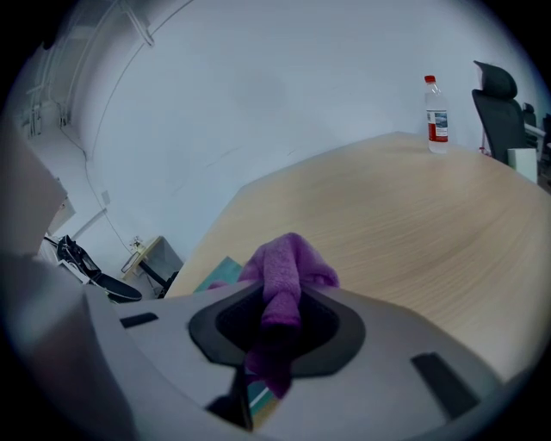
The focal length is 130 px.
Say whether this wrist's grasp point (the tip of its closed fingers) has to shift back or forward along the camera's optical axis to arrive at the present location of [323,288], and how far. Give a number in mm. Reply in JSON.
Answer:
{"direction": "back", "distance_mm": 23}

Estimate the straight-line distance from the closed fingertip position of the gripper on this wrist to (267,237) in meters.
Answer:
0.167

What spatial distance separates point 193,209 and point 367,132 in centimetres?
132.3

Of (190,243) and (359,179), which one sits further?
(190,243)

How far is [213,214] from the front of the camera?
3.181 ft

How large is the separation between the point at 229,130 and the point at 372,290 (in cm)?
84.8

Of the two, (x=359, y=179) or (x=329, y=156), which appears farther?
(x=329, y=156)

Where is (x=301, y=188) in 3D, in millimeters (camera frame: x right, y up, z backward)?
(72, 91, -391)

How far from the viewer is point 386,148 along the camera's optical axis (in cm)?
37.6

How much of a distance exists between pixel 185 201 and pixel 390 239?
1.201 metres

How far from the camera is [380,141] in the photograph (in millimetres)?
458

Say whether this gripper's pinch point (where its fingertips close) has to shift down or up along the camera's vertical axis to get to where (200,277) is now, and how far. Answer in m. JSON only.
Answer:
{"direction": "down", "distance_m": 0.083}

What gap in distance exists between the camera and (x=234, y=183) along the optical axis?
31.79 inches

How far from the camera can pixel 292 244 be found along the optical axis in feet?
0.367

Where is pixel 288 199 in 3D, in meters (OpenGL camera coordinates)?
(0.030, 0.052, -0.368)

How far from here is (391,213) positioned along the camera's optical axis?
0.579 ft

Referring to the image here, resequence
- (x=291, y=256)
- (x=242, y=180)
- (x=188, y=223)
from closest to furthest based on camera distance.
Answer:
(x=291, y=256) < (x=242, y=180) < (x=188, y=223)

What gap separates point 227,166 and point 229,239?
0.583m

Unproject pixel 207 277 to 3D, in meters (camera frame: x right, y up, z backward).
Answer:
(-0.116, -0.100, -0.188)

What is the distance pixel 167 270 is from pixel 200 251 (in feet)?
6.589

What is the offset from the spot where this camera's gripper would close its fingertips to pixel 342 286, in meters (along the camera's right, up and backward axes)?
(0.083, -0.029, -0.029)

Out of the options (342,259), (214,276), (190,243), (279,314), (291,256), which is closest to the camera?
(279,314)

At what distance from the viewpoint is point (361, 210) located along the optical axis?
0.215m

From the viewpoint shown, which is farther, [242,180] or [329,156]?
[242,180]

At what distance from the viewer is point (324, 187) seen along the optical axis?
338 mm

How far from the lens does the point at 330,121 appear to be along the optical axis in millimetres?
554

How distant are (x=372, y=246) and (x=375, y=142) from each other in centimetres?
59.6
